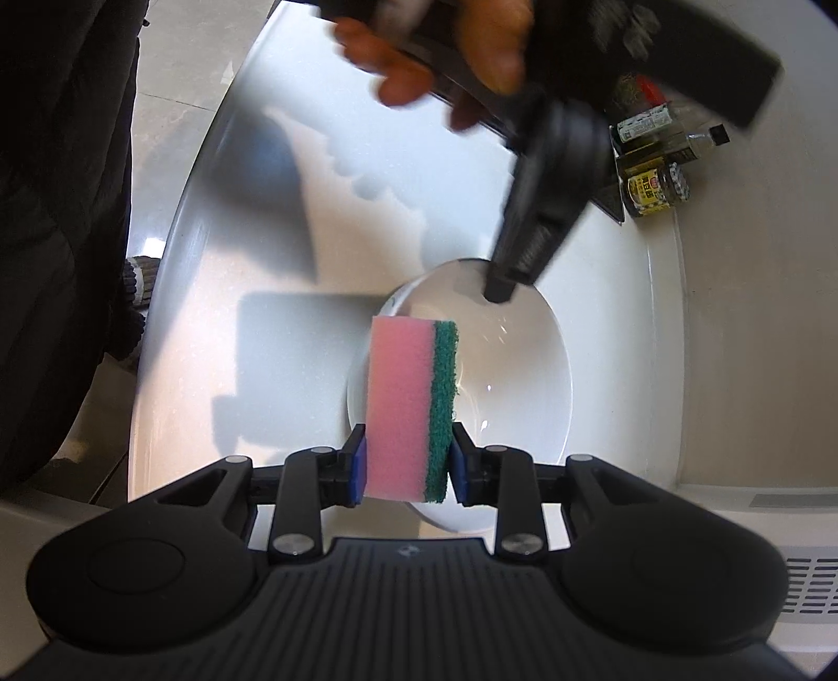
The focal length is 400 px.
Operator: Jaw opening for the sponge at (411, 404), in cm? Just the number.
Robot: 2.8
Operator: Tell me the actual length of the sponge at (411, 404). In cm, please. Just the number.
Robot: 6.0
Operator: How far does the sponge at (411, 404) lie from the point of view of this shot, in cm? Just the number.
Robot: 12.3
